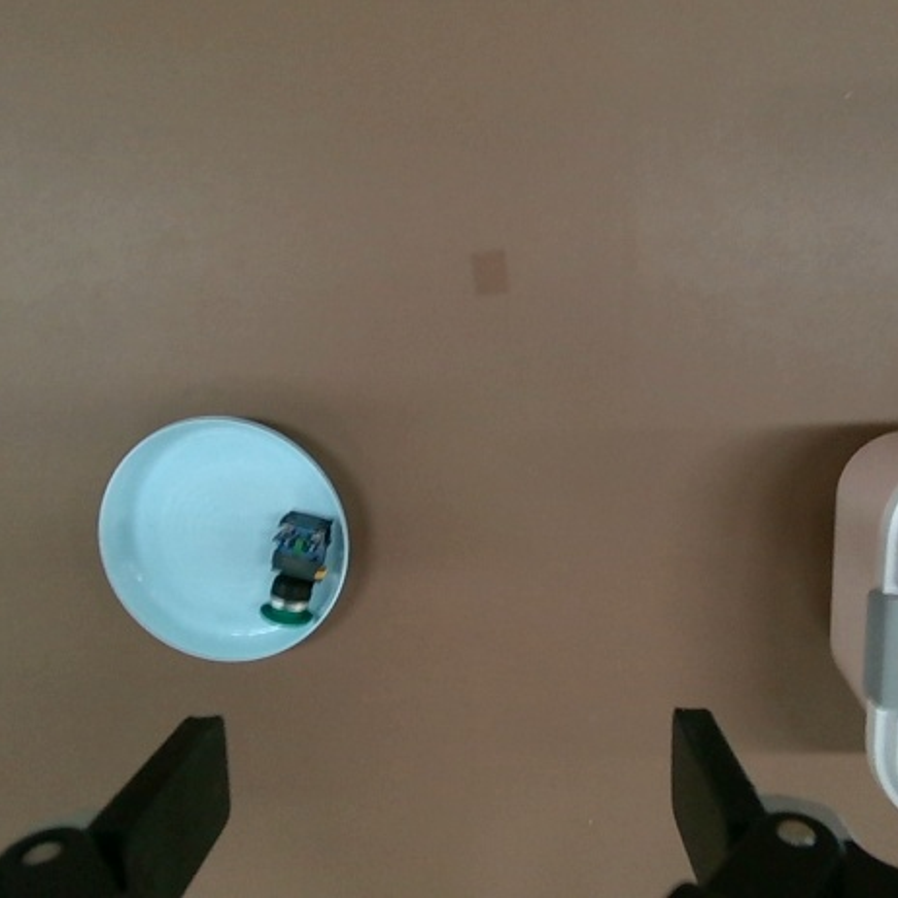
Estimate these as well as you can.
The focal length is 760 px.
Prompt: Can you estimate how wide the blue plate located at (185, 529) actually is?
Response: My estimate is 18.5 cm.

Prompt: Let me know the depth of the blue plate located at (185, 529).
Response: The depth is 56.3 cm.

